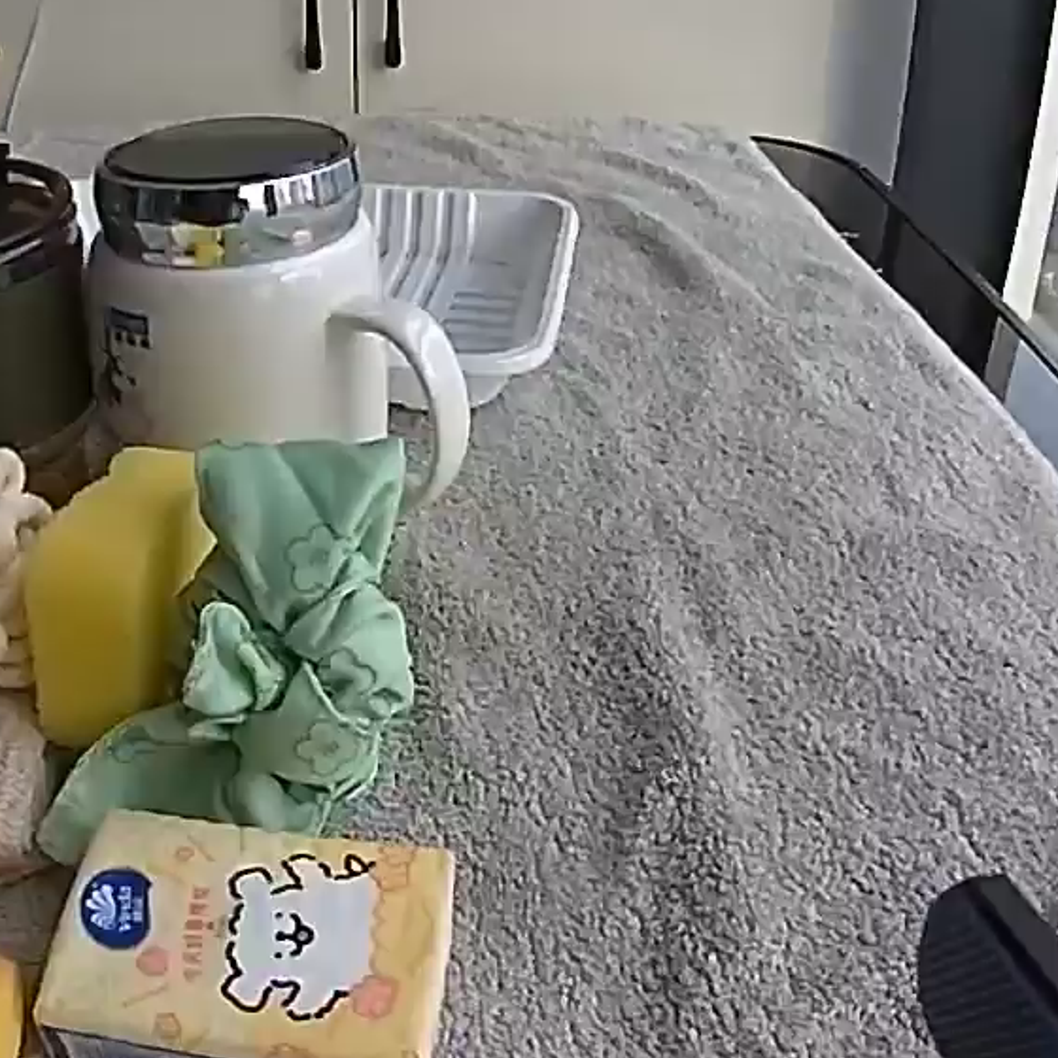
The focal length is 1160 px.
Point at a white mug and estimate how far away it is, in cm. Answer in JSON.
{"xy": [242, 314], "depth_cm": 29.9}
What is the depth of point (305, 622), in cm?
23.0
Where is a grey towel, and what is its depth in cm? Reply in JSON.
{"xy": [777, 647], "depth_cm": 32.0}
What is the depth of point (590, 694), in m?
0.30
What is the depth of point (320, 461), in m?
0.24
